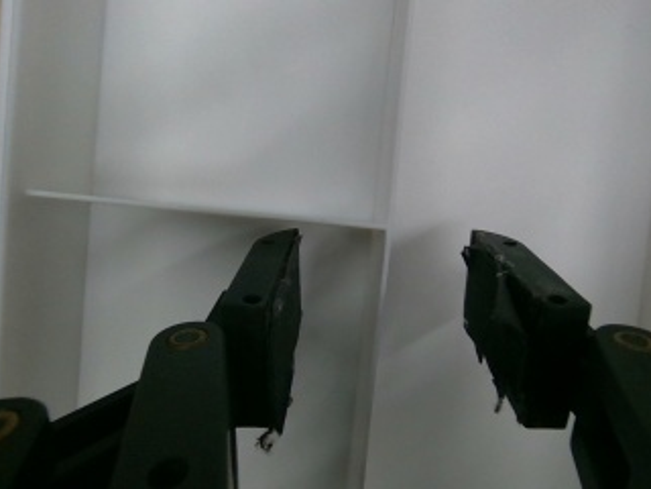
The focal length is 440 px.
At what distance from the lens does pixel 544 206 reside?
0.12 m

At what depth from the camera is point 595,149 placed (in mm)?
119

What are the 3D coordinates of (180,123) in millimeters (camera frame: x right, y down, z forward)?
(-39, -32, 120)

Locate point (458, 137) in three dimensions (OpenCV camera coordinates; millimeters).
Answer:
(37, -29, 120)

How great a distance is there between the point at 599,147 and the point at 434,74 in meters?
0.05

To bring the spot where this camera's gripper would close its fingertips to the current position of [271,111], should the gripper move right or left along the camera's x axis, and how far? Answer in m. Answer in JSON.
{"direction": "left", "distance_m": 0.030}

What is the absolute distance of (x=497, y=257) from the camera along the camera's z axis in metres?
0.09

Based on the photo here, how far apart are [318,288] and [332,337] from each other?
0.01 m

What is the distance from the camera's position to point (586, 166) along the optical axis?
0.12 metres

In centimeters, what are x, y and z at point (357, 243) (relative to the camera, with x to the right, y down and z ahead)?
(0.9, 0.0, 12.2)

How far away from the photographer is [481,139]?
120mm

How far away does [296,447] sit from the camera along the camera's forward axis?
12.6 cm

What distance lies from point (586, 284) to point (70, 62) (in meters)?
0.15

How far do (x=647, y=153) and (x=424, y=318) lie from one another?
0.08 m

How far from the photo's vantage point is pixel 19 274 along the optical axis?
10.0 cm

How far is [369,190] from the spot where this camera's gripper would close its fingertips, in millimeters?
24

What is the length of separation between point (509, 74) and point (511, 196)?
1.31 inches

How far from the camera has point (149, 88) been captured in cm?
11.9

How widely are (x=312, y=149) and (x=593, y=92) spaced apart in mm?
79

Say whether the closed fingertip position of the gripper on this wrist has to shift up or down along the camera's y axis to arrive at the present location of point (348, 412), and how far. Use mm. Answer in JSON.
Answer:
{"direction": "down", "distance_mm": 40}

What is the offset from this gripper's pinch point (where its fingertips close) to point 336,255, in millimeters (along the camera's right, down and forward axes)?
(-12, -4, 10)

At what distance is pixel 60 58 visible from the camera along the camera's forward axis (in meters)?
0.11
